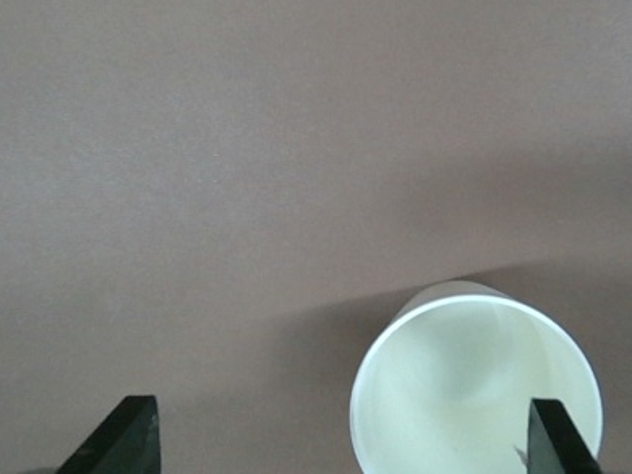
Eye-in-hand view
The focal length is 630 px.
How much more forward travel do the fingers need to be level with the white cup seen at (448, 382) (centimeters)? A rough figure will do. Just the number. 11
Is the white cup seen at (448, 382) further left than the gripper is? No.
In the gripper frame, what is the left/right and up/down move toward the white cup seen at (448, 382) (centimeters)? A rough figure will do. 4 to the right, 3 down
